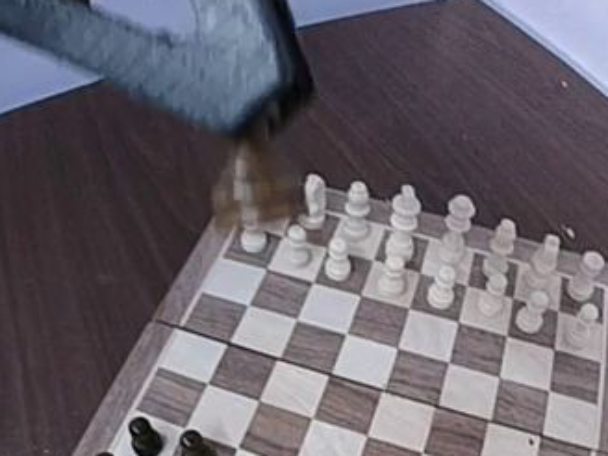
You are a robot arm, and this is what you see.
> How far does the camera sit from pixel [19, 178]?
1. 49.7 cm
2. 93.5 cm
1
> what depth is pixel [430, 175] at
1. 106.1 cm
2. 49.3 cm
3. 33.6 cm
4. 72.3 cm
2
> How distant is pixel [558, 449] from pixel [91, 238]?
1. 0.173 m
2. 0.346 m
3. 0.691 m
2
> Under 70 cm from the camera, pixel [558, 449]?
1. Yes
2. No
1
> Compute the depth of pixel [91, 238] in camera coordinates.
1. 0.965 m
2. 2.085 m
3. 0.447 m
3
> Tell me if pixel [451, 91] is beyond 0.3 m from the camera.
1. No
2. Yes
2
